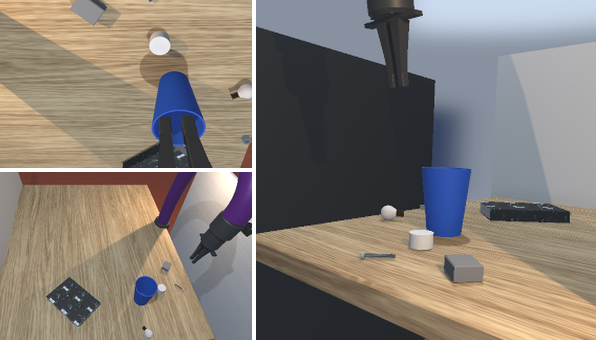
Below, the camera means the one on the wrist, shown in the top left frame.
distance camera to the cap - 0.360 meters.
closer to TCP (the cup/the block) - The cup.
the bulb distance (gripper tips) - 0.294 meters.
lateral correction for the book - Left by 0.031 meters.
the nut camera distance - 0.516 meters.
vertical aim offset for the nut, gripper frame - Down by 0.267 meters.
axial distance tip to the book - 0.273 meters.
